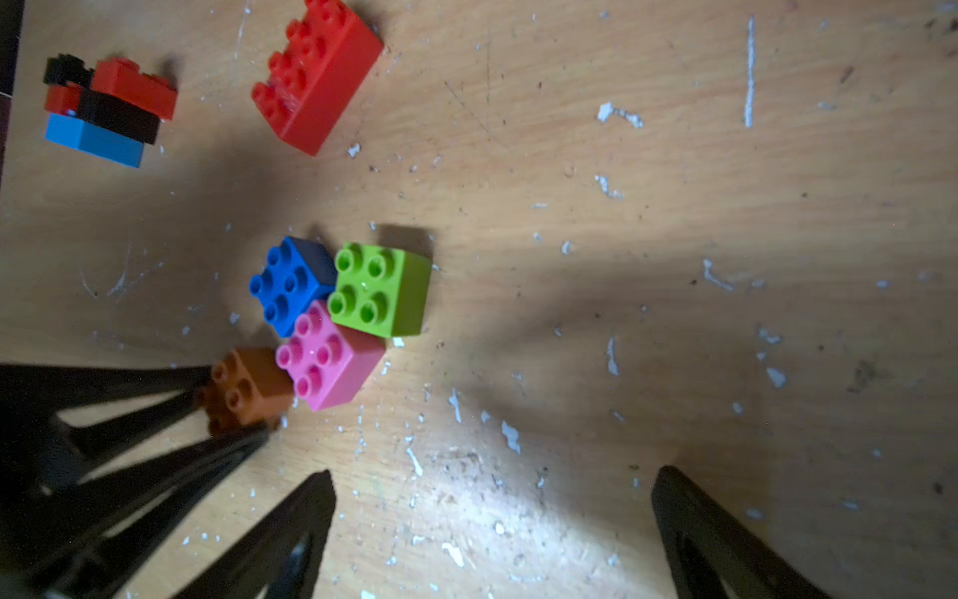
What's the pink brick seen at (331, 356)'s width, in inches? 1.4 inches
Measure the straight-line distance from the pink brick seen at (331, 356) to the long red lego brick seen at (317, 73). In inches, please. 4.8 inches
